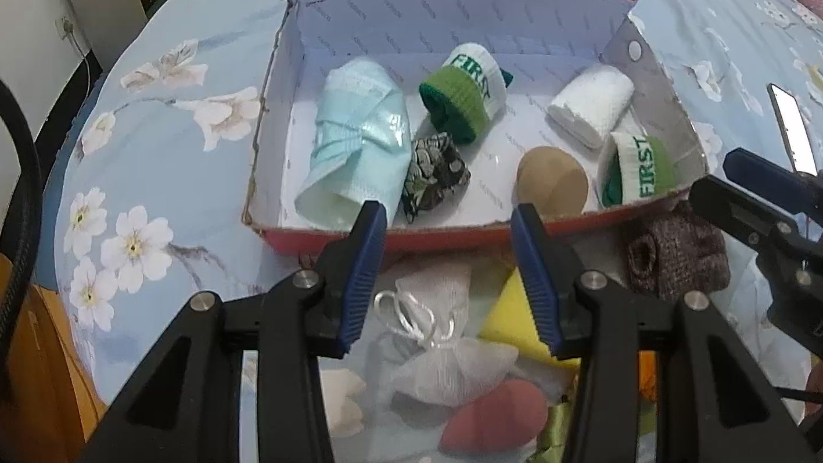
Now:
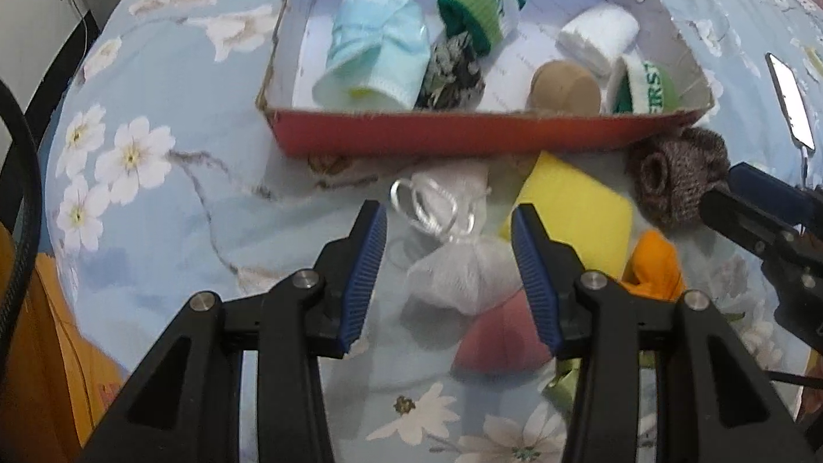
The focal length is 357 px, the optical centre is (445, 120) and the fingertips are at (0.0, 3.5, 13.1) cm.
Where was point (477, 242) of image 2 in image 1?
[456, 346]
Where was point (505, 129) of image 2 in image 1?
[487, 235]
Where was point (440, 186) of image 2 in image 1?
[421, 298]
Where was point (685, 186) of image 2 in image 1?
[673, 267]
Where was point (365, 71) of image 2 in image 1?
[346, 176]
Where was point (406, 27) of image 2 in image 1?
[386, 125]
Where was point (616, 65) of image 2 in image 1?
[607, 141]
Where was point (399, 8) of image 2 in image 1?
[380, 100]
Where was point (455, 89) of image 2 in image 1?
[437, 189]
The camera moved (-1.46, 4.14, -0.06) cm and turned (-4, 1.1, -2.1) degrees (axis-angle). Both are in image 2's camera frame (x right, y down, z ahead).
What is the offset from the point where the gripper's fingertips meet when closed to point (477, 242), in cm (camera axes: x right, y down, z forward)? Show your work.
Same point in image 1: (456, 346)
Lens distortion: too large to triangulate
Depth by eye ≈ 14.6 cm
Right of the camera ≈ 1.3 cm
Down from the camera ≈ 5.2 cm
Offset = (right, down, depth) - fingertips = (1.3, 5.2, 14.6) - (0.0, 3.5, 13.1) = (1.3, 1.7, 1.5) cm
Between the fingers? no
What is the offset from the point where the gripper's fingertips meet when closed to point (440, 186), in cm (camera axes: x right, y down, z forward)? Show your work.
Same point in image 1: (421, 298)
Lens distortion: too large to triangulate
Depth by eye ≈ 15.9 cm
Right of the camera = (x - centre x) × depth / focal length = (440 - 445) × 15.9 / 357 = -0.2 cm
Down from the camera = (y - centre y) × depth / focal length = (186 - 120) × 15.9 / 357 = 2.9 cm
Offset = (right, down, depth) - fingertips = (-0.2, 2.9, 15.9) - (0.0, 3.5, 13.1) = (-0.2, -0.6, 2.8) cm
Between the fingers? no
